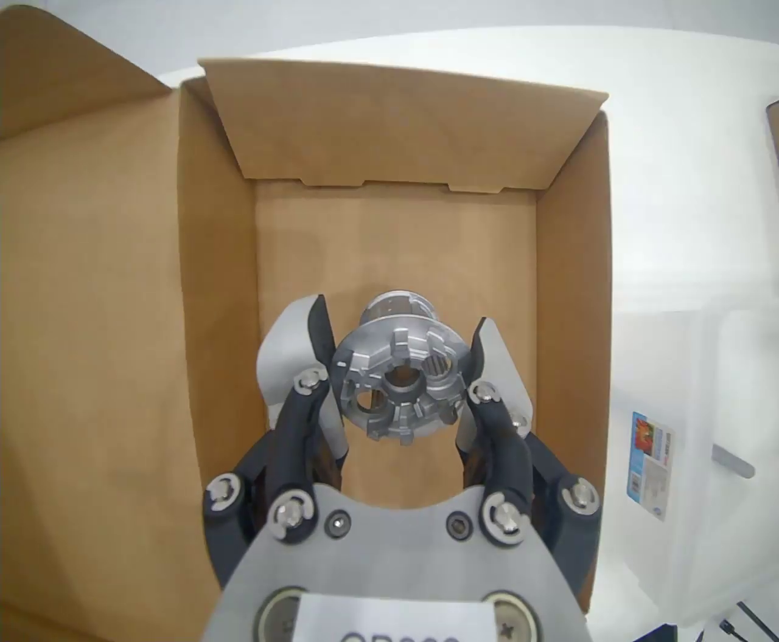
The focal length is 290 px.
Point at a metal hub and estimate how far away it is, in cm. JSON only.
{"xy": [394, 390], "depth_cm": 11.8}
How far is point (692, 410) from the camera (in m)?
0.249
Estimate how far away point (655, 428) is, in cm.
16.7
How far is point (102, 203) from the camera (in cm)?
12.6
